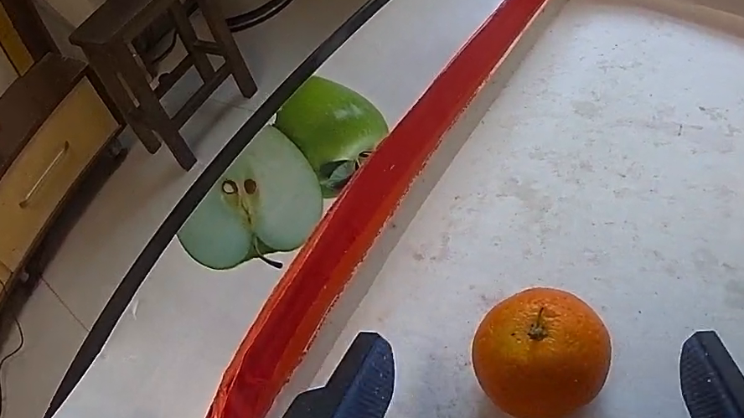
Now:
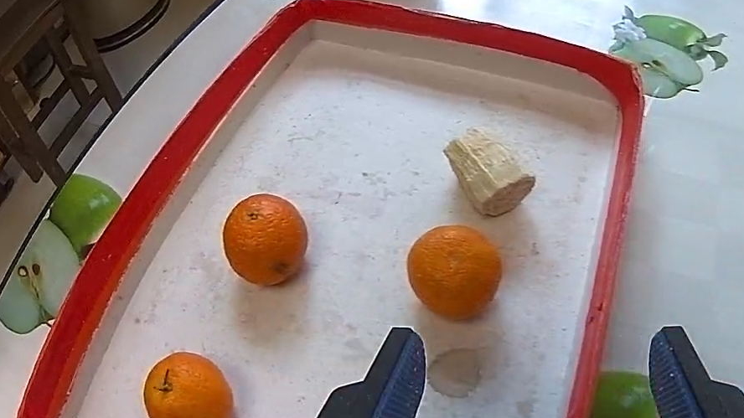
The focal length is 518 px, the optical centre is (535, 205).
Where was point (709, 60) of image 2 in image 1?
out of view
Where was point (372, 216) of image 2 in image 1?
[722, 151]
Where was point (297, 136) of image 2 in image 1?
[608, 65]
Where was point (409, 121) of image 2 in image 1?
[728, 63]
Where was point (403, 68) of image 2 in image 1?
[701, 14]
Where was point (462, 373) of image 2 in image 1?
out of view
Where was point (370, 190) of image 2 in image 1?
[712, 125]
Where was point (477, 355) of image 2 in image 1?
out of view
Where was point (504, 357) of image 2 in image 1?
out of view
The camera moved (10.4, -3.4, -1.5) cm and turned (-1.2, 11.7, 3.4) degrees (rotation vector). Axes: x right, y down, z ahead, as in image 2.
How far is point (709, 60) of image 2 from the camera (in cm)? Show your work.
In image 1: out of view, so can't triangulate
Depth by eye ≈ 32.2 cm
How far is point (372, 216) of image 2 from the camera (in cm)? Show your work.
In image 1: (722, 151)
Lens distortion: too large to triangulate
Depth by eye ≈ 22.2 cm
